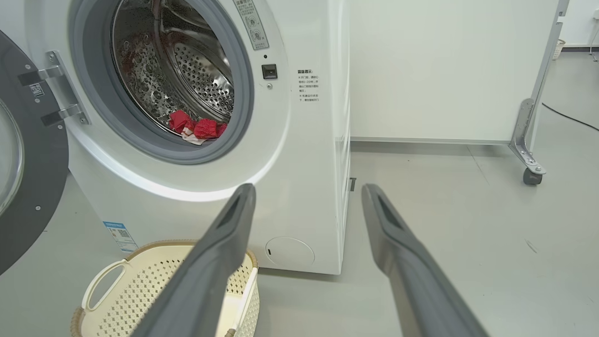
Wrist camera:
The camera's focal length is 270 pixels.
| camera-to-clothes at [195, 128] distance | 516 mm. |
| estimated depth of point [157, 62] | 690 mm. |
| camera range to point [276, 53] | 353 mm. |
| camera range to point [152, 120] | 531 mm. |
